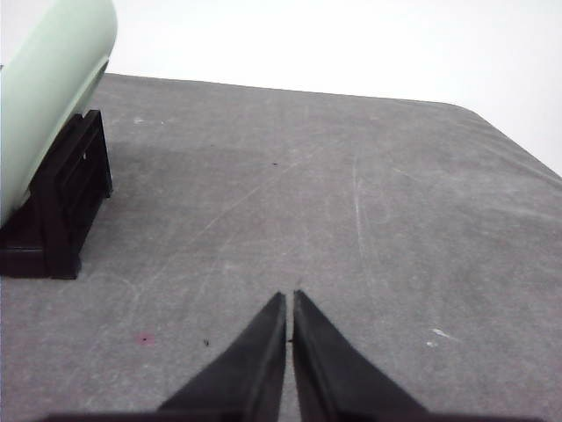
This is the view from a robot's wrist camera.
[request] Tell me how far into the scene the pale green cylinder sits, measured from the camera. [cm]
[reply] about 20.3 centimeters
